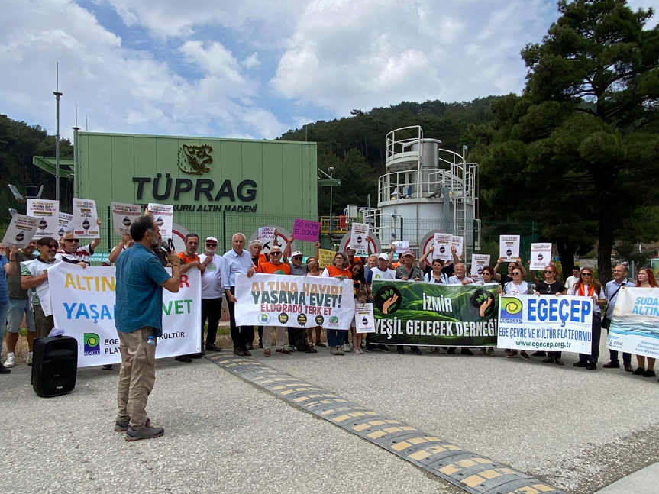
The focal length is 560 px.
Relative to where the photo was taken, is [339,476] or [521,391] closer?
[339,476]

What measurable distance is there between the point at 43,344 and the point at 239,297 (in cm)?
360

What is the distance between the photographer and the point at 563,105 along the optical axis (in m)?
25.1

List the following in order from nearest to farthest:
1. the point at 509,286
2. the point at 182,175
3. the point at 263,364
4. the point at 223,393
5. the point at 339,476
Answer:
1. the point at 339,476
2. the point at 223,393
3. the point at 263,364
4. the point at 509,286
5. the point at 182,175

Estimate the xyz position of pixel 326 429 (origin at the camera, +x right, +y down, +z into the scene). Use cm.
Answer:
(-4, 173, 534)

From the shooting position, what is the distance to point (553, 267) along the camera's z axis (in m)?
10.4

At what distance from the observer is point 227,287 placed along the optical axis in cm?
936

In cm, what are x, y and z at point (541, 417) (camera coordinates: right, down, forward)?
(223, 181, 619)

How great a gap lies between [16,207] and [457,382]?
5802 centimetres

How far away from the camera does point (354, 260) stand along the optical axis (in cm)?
1021

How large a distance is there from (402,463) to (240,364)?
4222 millimetres

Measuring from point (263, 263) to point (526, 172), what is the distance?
699 inches

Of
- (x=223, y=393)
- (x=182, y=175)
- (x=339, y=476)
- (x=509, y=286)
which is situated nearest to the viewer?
(x=339, y=476)

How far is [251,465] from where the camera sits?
439cm

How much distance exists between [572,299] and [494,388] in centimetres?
295

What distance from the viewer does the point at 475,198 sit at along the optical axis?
28543 mm

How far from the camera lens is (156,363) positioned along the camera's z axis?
811 cm

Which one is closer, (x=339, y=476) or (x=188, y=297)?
(x=339, y=476)

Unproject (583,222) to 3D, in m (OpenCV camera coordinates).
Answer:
(11.56, -1.11, 26.91)

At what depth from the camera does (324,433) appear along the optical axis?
17.1ft

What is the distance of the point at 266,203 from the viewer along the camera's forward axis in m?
27.9

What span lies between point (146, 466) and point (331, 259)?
31.7 ft

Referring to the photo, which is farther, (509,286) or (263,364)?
(509,286)
